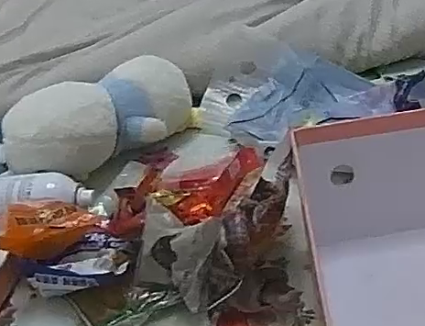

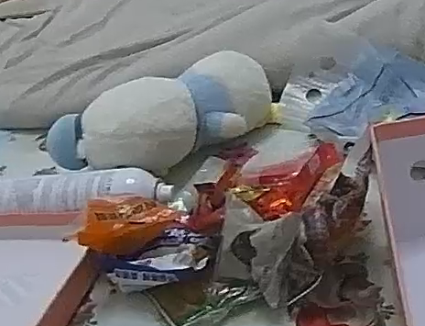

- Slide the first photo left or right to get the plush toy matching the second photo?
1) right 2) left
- 1)
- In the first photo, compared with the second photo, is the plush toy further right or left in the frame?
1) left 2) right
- 1)
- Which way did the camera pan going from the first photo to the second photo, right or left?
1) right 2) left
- 2)
